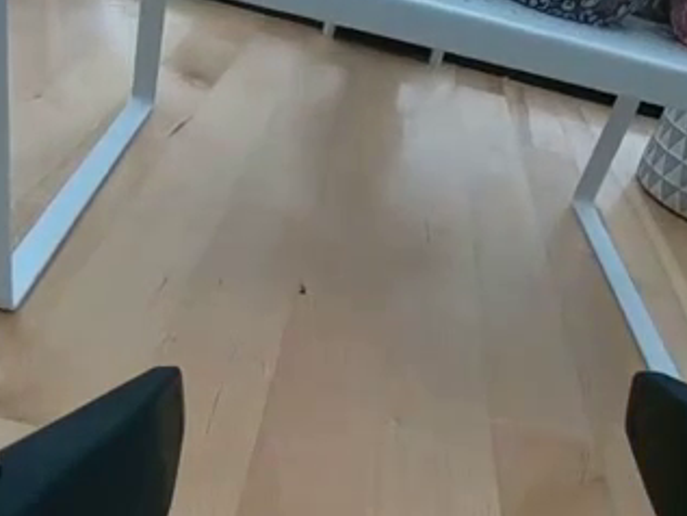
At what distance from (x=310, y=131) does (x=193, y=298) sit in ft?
0.670

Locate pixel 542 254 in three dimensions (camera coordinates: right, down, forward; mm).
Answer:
(120, -2, 422)

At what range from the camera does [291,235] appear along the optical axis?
0.379 m

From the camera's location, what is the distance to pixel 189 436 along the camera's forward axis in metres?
0.253

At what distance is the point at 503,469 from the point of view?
0.898ft

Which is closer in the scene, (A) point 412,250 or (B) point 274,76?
(A) point 412,250

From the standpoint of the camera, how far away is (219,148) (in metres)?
0.439

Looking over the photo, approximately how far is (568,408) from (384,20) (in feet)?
0.634

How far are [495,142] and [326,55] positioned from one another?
173 millimetres

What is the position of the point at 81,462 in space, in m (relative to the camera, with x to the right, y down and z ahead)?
(-0.028, 0.022, 0.074)

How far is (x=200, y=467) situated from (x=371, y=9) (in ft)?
0.526

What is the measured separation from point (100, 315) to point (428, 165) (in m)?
0.262

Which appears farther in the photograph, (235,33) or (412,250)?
(235,33)

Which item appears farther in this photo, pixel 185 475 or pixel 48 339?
pixel 48 339

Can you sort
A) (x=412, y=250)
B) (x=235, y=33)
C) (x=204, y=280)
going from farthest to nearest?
(x=235, y=33) → (x=412, y=250) → (x=204, y=280)

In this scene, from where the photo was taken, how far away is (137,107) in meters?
0.454

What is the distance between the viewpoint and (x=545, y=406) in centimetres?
31.0

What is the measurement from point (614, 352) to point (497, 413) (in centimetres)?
9.4

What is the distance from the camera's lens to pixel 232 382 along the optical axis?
0.919 feet

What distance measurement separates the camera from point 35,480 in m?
0.068

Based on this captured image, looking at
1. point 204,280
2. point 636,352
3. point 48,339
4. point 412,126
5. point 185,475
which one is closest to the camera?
point 185,475

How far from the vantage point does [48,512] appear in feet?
0.219

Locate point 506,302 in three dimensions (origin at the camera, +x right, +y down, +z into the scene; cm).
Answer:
(8.6, 2.4, 37.2)
